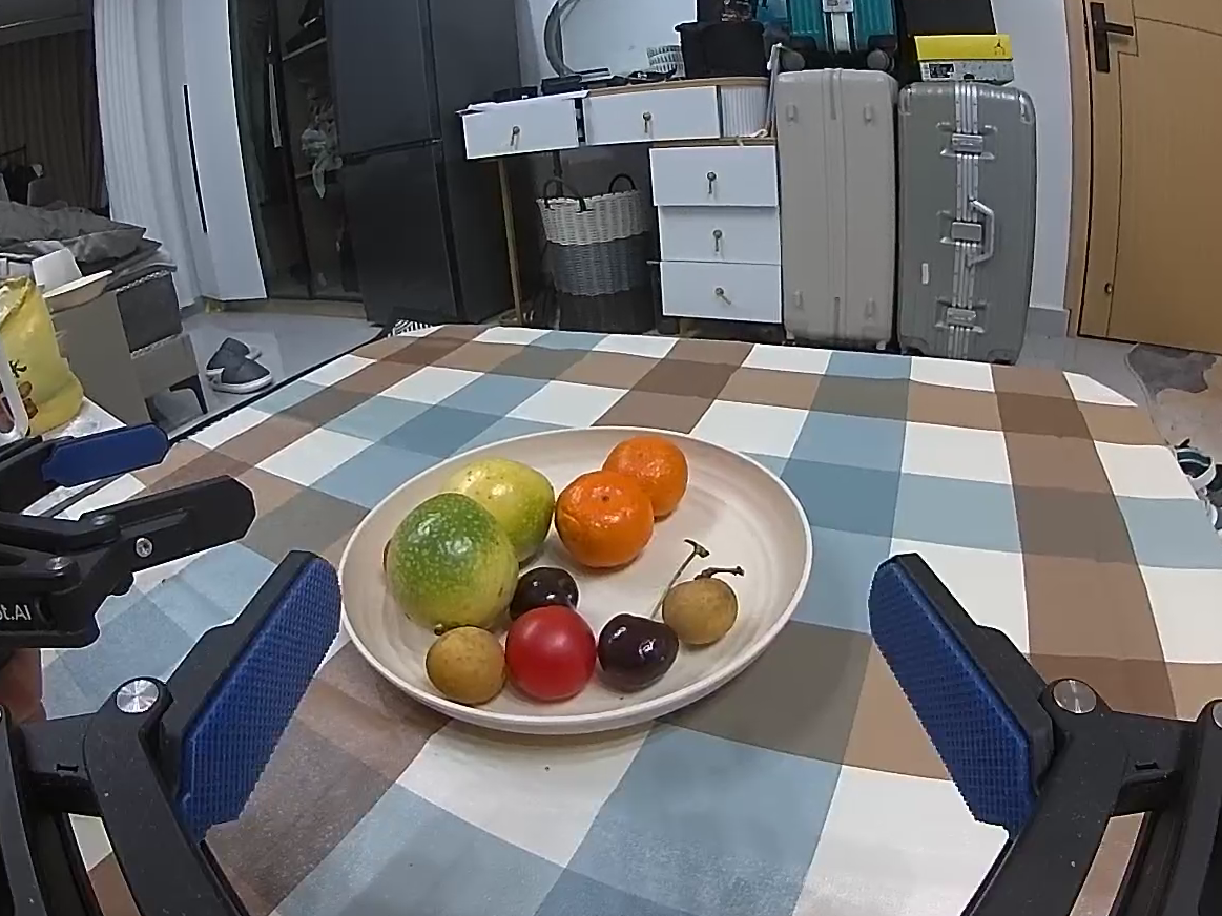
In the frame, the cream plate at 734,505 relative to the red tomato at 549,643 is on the right.
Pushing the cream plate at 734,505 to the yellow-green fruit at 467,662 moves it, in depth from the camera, closer
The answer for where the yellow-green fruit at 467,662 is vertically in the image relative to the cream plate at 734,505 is down.
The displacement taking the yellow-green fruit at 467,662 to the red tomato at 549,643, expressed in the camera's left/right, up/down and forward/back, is 2.7cm to the right, 0.7cm up and 0.4cm forward.
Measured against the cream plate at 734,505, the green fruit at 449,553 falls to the left in the image.
